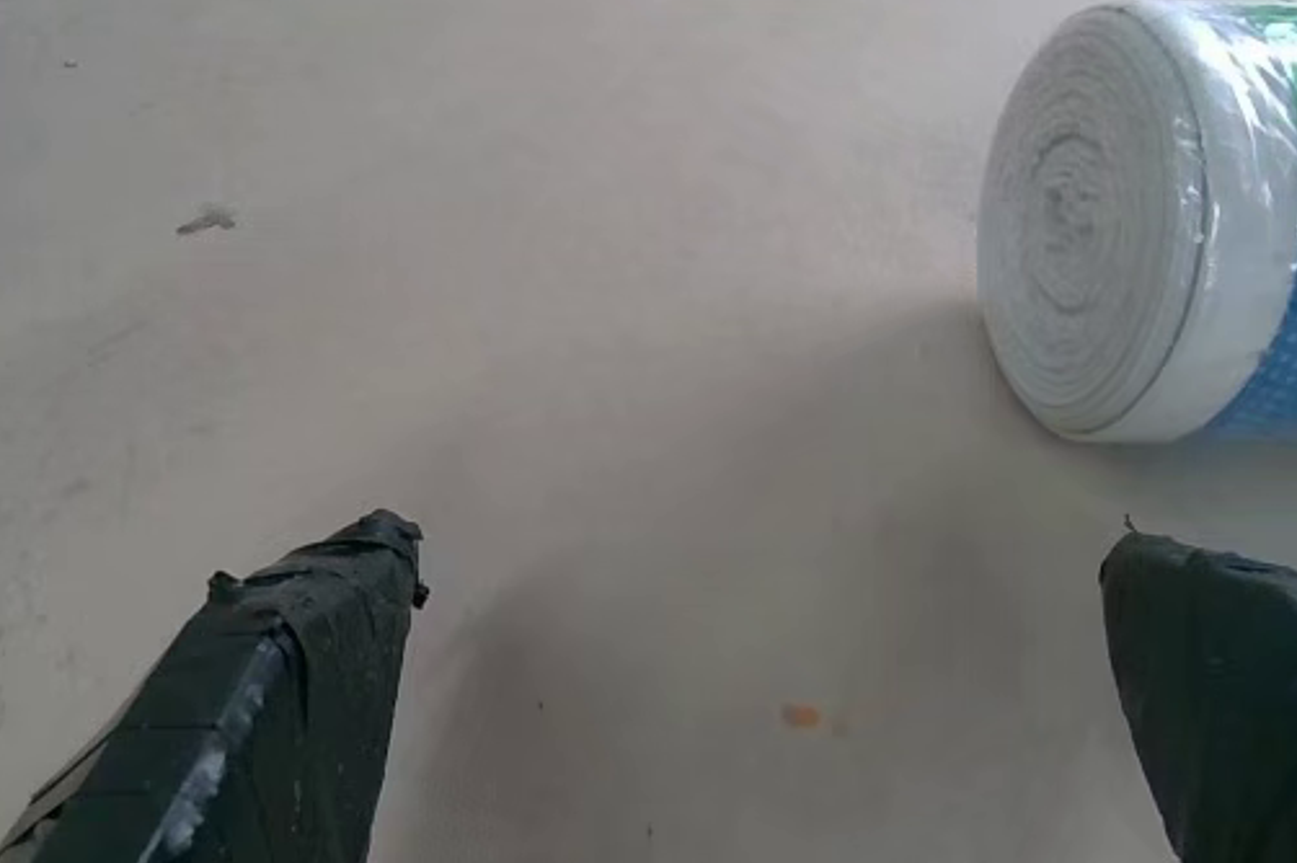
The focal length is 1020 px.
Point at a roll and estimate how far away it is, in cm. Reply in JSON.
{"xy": [1238, 218], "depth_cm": 11.3}
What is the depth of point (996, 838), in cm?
10.7
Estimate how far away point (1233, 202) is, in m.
0.113
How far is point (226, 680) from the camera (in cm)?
6.5
